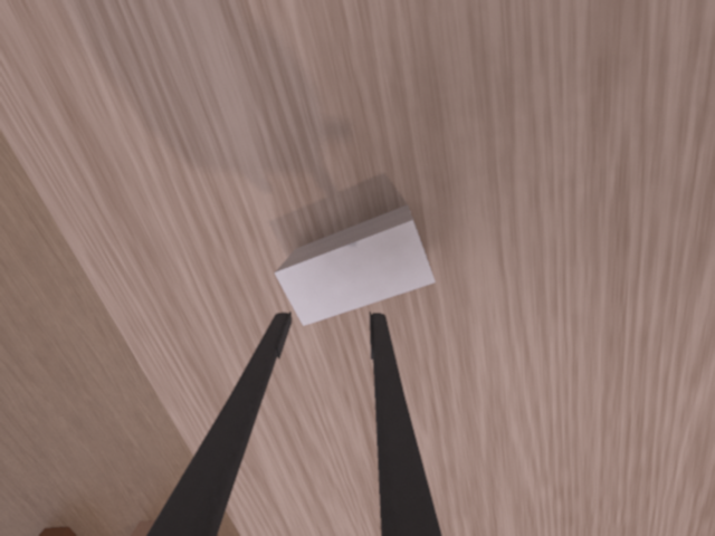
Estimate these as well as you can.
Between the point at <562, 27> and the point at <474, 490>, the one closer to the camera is the point at <562, 27>.
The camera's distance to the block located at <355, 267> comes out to 17.6 cm.
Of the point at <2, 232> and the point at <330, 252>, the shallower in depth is the point at <330, 252>.
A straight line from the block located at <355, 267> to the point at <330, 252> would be 1.6 cm long.
